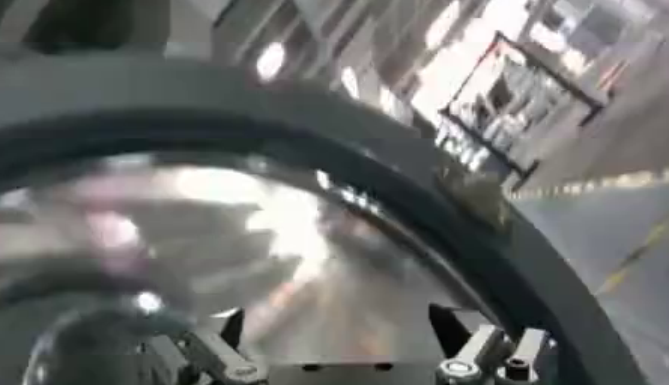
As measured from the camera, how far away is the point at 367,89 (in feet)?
25.564

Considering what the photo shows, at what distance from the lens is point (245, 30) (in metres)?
6.165

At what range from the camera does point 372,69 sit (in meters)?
7.781

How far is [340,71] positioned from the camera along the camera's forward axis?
25.504 feet

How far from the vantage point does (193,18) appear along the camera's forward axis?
5422 mm

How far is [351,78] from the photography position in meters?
7.782

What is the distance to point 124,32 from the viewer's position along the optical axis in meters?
4.987
